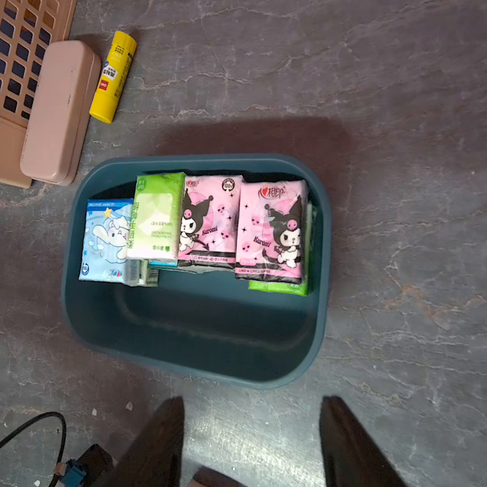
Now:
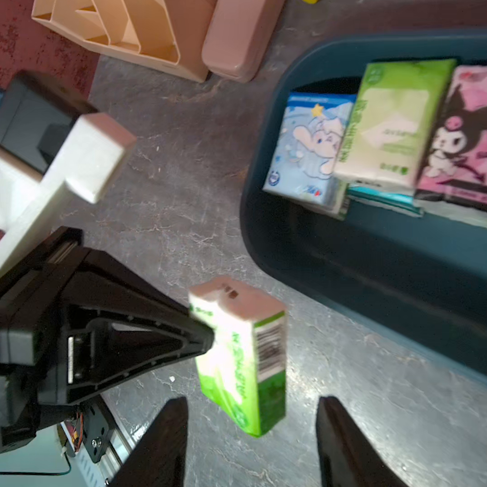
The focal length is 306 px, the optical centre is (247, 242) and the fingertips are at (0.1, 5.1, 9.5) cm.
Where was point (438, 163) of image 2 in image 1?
[184, 240]
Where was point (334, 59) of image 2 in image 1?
[116, 172]
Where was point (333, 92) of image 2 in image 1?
[117, 197]
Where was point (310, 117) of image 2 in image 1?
[104, 218]
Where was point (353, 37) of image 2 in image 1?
[121, 161]
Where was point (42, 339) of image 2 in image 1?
out of view
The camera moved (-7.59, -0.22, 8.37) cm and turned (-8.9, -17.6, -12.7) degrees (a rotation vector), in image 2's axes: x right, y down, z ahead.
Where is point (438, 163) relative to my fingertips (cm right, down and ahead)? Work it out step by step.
Match in image 1: (184, 240)
Lens distortion: small
With the camera's turn undone = (184, 240) rotated by (8.9, 17.6, 12.7) degrees = (285, 189)
Shift in x = 285 - 438 = -153 px
Pixels from centre = 285 - 247 = 38 px
Depth = (focal length * move right - pixels from centre * move ahead) / shift = (306 * (-7.59) - 38 * 8.37) / (-153) = (-2322.54 - 318.06) / (-153) = -2640.6 / (-153) = 17.3 cm
Right of the camera ~ 10.8 cm
Down from the camera ~ -4.2 cm
From the fingertips = (right, down, depth) - fingertips = (10.8, -4.2, 17.3) - (0.1, 5.1, 9.5) = (10.7, -9.3, 7.8) cm
Is that point where the fingertips would close? no
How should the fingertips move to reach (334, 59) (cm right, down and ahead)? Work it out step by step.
Match in image 1: (116, 172)
Lens distortion: small
With the camera's turn undone = (116, 172) rotated by (8.9, 17.6, 12.7) degrees = (236, 110)
Shift in x = 236 - 334 = -98 px
Pixels from centre = 236 - 247 = -11 px
Depth = (focal length * move right - pixels from centre * move ahead) / shift = (306 * (-7.59) - (-11) * 8.37) / (-98) = (-2322.54 - (-92.07)) / (-98) = -2230.47 / (-98) = 22.8 cm
Right of the camera ~ 6.5 cm
Down from the camera ~ -12.7 cm
From the fingertips = (right, down, depth) - fingertips = (6.5, -12.7, 22.8) - (0.1, 5.1, 9.5) = (6.4, -17.8, 13.3) cm
Is that point where the fingertips would close? no
